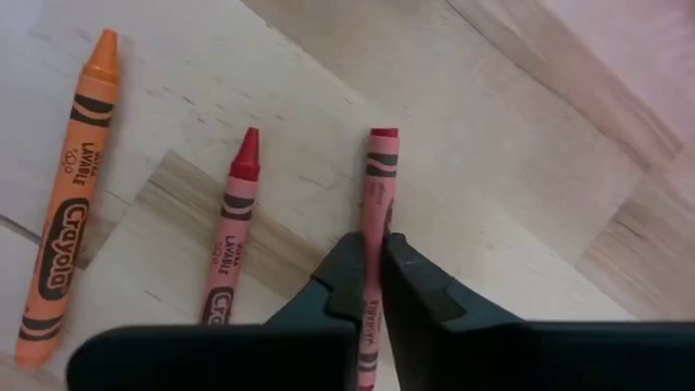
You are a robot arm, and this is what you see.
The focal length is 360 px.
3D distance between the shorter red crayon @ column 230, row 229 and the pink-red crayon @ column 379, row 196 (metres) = 0.040
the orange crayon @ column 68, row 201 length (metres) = 0.086
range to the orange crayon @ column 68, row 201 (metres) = 0.084
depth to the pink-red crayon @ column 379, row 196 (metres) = 0.094
